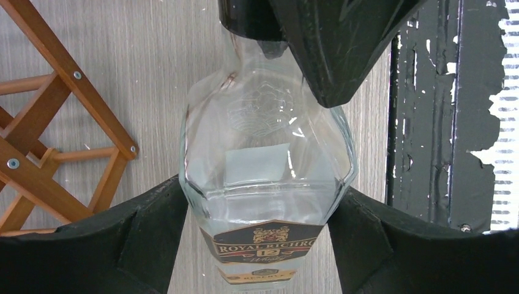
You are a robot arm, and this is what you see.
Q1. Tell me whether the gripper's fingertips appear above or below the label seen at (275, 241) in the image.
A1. above

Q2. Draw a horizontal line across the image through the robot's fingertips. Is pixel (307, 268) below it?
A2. yes

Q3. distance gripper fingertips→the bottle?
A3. ~6.2 cm

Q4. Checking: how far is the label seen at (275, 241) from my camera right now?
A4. ~11.2 cm

